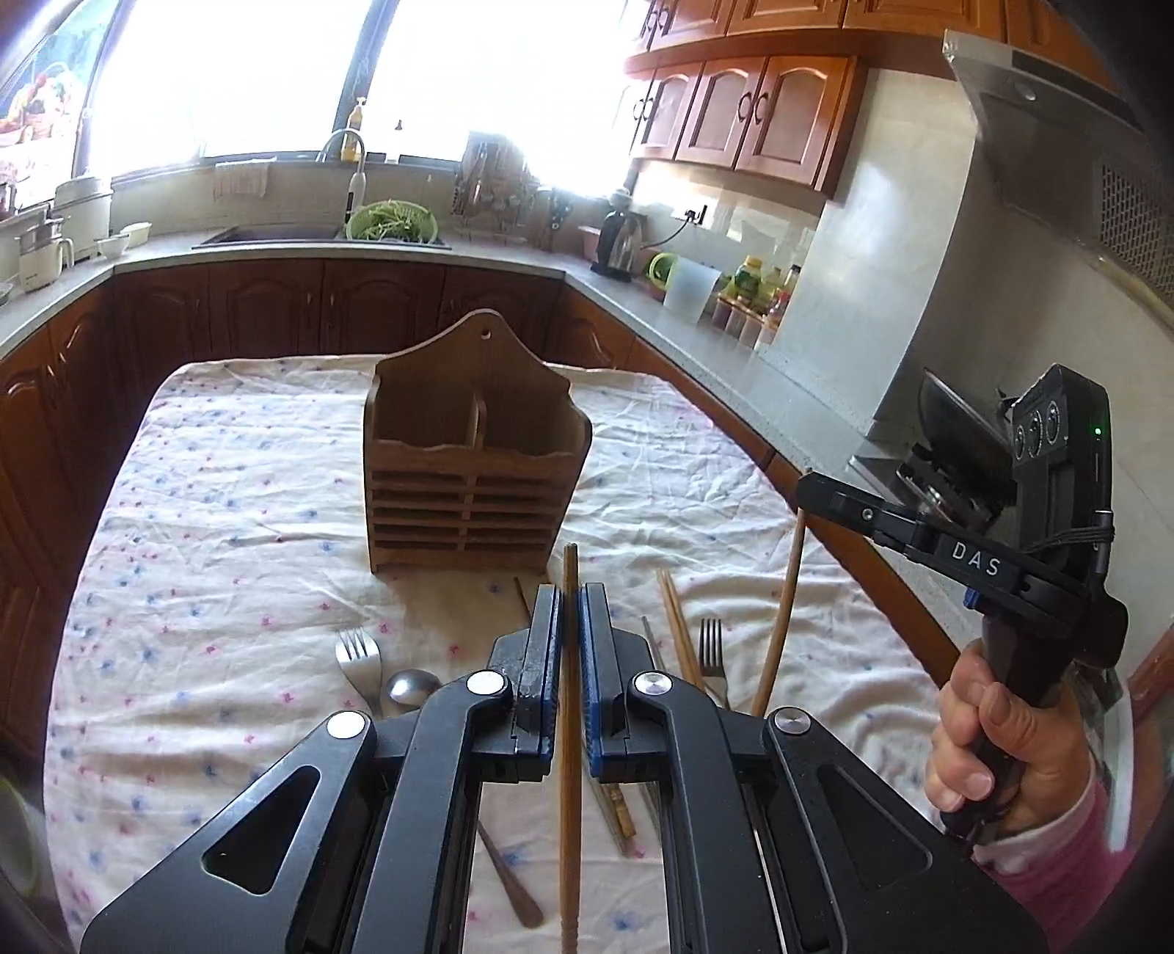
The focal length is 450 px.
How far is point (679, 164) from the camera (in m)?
1.342
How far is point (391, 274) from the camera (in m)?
1.096
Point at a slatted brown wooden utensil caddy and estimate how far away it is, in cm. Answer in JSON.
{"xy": [475, 435], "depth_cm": 27.4}
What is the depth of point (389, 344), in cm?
122.7
